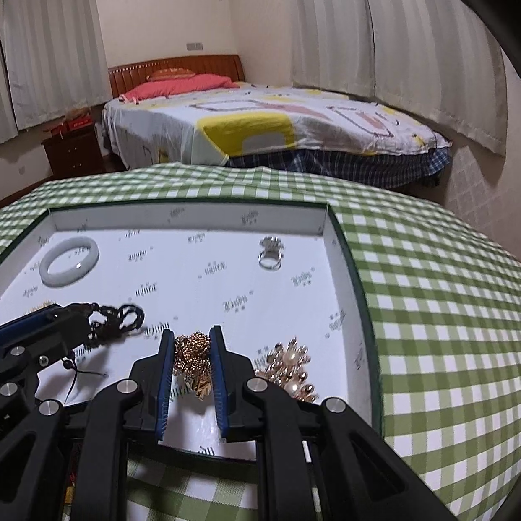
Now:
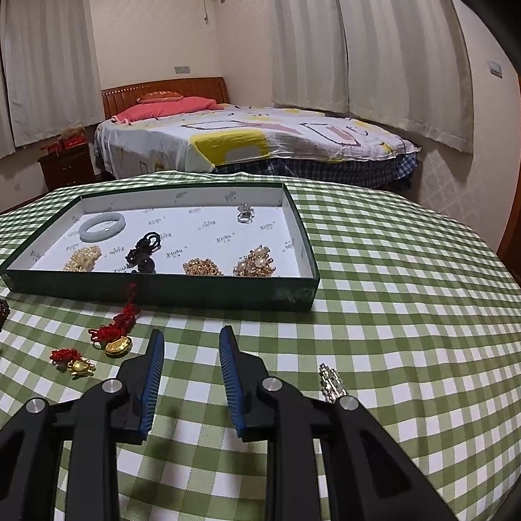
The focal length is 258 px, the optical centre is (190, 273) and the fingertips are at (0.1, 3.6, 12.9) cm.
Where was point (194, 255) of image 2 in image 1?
[188, 331]
